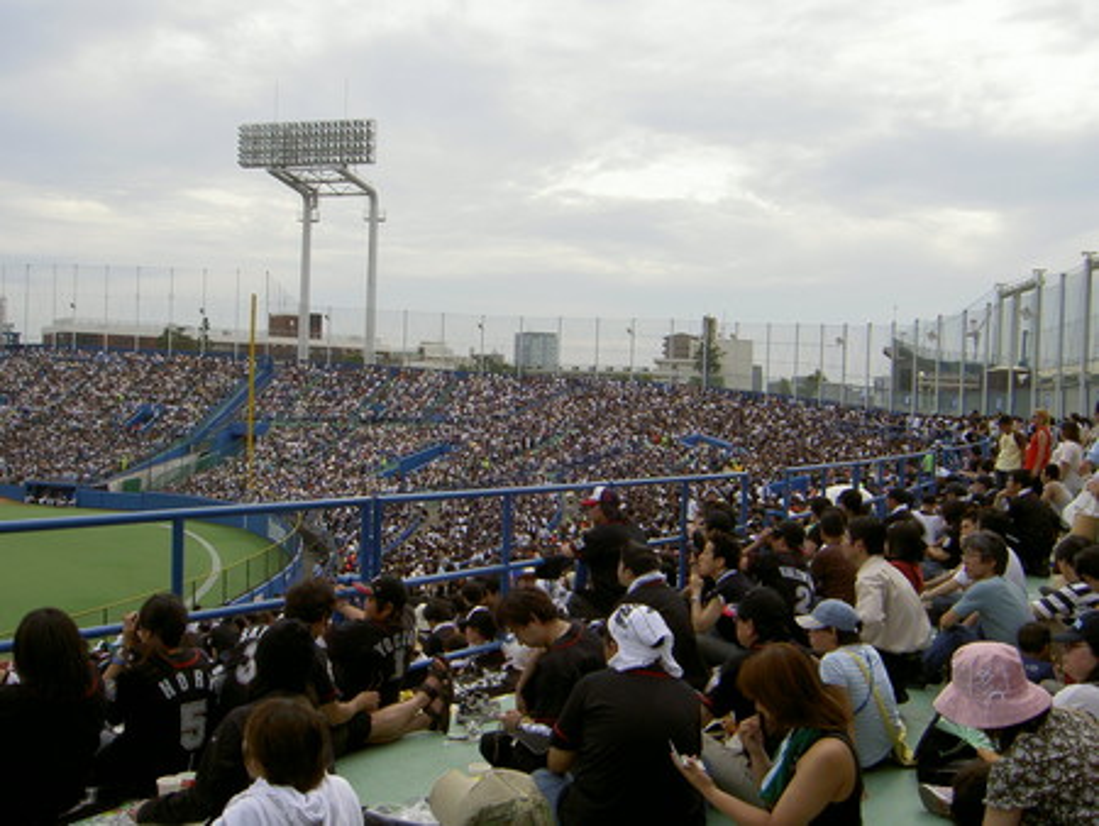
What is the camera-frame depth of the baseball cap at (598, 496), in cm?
700.0
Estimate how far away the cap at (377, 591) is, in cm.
520.0
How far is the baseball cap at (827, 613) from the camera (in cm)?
460.0
